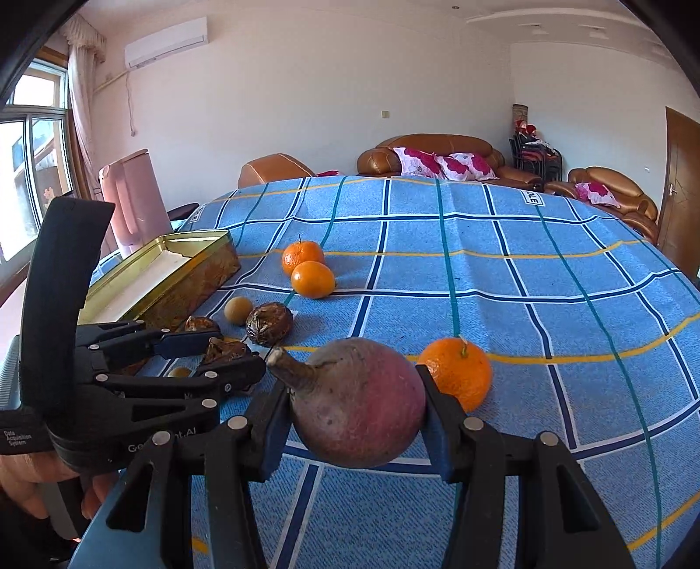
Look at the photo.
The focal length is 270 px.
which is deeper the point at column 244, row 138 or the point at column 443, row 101 Looks like the point at column 443, row 101.
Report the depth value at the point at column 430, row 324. The depth is 0.207 metres.
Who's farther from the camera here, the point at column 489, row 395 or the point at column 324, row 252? The point at column 324, row 252 sits farther back.
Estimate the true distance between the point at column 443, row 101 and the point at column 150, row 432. I'd say 3.661 metres.
